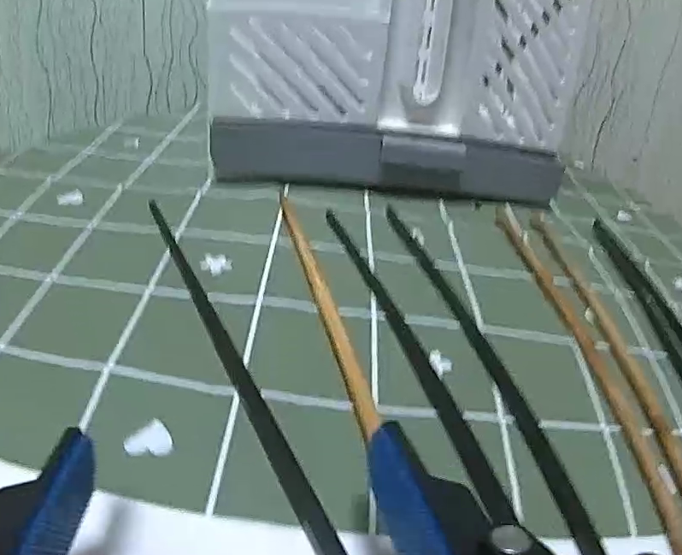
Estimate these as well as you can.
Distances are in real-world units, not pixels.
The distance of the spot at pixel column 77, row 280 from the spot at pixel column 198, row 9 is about 0.582 metres.
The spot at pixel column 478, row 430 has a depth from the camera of 0.179 metres.
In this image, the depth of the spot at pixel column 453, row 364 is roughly 0.205 metres.
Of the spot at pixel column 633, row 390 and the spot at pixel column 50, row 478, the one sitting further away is the spot at pixel column 633, row 390.
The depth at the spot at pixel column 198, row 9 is 0.652 metres.
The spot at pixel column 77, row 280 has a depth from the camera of 0.215 metres.
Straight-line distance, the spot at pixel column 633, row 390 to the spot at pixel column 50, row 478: 0.228 metres.
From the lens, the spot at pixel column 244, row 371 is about 0.187 metres away.
